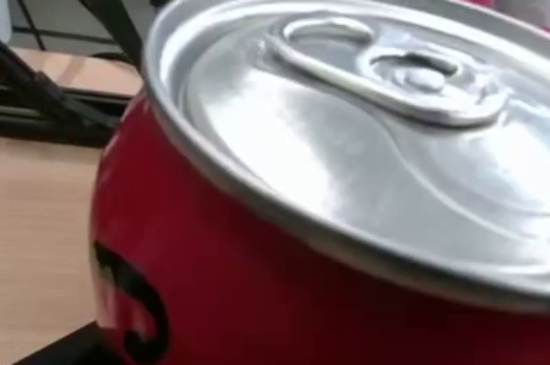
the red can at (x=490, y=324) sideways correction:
1.5 cm right
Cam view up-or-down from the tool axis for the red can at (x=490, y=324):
up
